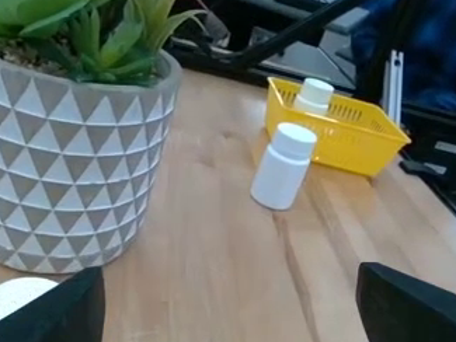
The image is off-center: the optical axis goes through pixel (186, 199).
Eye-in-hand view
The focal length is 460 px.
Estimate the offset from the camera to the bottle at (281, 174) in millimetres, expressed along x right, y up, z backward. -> (82, 22, -395)
